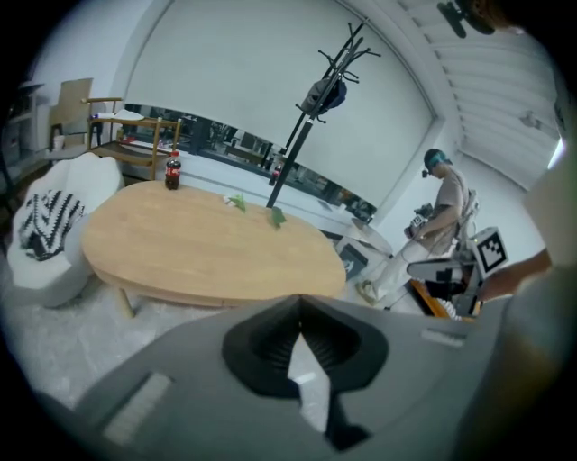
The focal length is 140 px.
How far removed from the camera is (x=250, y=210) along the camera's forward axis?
0.611m

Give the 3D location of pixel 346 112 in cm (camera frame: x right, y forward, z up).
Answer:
(50.9, 105.6, 114.6)

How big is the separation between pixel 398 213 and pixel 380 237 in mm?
815

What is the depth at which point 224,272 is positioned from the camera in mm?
318

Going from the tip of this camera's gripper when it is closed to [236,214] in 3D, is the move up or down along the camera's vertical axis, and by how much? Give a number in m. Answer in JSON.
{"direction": "up", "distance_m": 0.108}

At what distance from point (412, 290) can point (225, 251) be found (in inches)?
107.94

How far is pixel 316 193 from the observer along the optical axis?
1.696m

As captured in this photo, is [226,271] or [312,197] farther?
[312,197]

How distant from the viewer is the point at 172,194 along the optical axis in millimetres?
430

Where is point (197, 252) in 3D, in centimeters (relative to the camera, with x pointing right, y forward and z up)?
(-26.0, 31.8, -6.6)

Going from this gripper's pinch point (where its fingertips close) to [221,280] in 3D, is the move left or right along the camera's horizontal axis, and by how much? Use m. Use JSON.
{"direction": "left", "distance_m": 0.187}

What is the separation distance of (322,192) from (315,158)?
1.909ft

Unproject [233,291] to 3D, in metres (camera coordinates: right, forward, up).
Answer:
(-0.145, 0.292, -0.151)

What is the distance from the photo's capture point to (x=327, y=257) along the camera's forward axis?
598mm

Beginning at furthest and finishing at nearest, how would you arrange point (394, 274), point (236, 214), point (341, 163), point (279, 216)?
1. point (341, 163)
2. point (394, 274)
3. point (279, 216)
4. point (236, 214)

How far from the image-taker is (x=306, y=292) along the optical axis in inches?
15.44

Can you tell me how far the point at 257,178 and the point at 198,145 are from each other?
2.112 ft

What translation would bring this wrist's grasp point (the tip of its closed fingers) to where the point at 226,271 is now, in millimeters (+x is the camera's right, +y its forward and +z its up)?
(-184, 213, -60)

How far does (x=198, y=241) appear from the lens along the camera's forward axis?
1.135 feet

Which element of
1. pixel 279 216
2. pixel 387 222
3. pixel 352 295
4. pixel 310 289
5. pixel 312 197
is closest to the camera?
pixel 310 289

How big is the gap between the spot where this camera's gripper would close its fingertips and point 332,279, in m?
0.428

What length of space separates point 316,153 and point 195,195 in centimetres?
118.8

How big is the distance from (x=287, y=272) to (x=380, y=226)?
2.084m

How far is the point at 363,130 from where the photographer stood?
1199 mm

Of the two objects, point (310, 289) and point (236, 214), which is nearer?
point (310, 289)

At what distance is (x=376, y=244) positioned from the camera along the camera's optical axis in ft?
3.732

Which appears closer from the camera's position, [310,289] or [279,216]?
[310,289]
